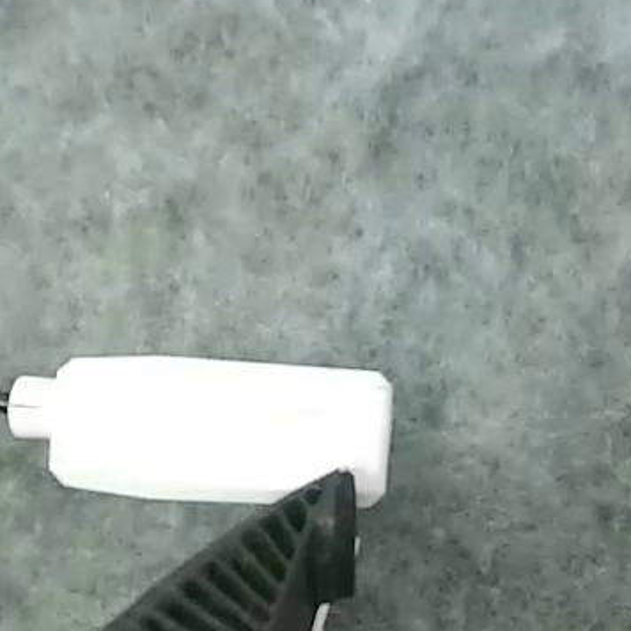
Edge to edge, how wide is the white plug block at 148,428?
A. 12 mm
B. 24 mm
B
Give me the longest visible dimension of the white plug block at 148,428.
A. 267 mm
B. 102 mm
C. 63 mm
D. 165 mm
C
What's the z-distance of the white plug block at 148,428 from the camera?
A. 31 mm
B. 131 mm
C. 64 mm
B
